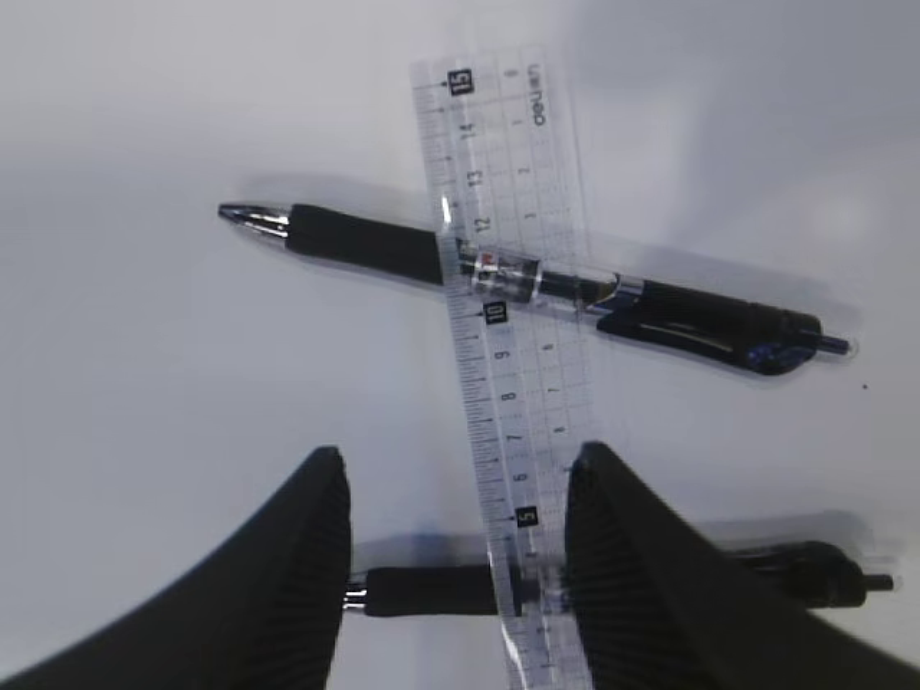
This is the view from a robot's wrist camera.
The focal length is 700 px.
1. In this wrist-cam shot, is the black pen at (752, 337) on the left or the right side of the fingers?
Right.
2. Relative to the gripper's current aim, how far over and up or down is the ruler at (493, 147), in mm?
10 mm right, 43 mm up.
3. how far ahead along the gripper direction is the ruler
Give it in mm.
Roughly 60 mm.
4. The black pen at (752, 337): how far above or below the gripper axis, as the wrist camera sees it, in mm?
2 mm up.
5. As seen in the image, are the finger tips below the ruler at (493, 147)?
Yes.
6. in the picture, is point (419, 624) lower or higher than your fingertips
Lower.
